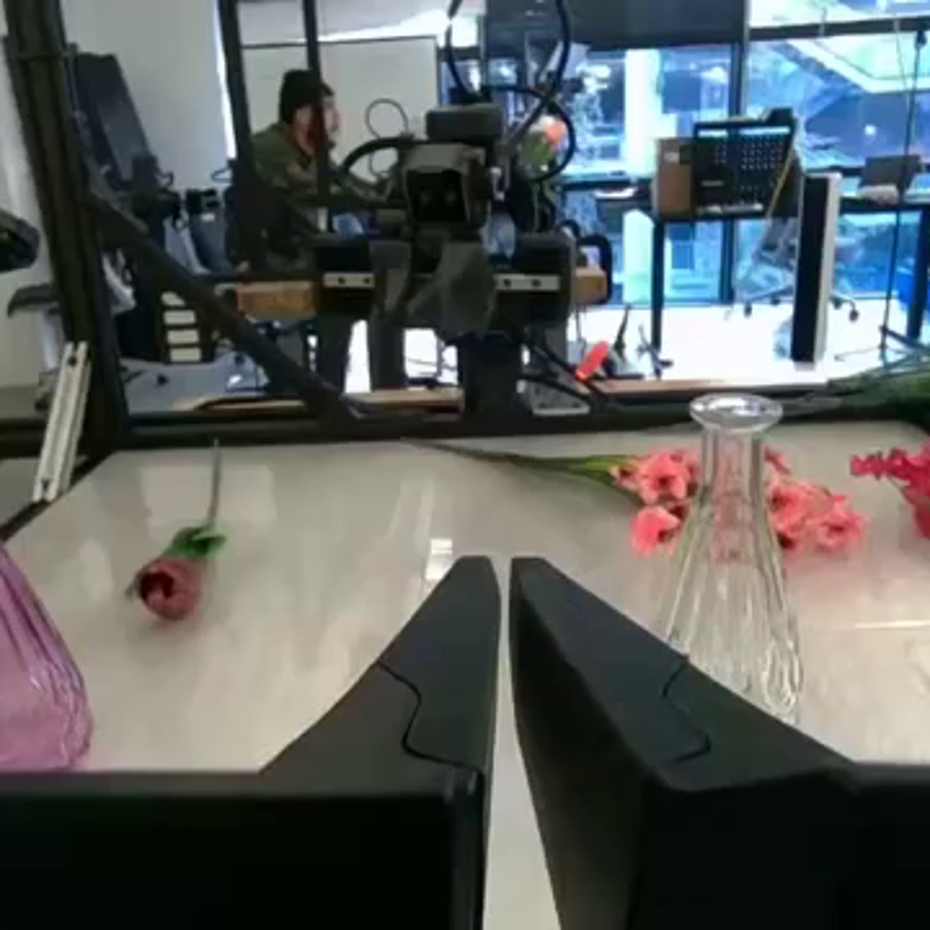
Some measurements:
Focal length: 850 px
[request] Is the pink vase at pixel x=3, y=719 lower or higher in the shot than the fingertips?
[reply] In the shot, the pink vase at pixel x=3, y=719 appears lower than the fingertips.
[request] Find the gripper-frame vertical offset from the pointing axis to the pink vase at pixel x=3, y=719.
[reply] Target offset 0.164 meters down.
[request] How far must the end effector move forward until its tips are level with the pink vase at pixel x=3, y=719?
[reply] Close to 0.187 meters.
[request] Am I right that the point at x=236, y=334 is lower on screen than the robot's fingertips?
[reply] No.
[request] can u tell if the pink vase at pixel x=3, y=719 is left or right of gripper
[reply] Left, no doubt.
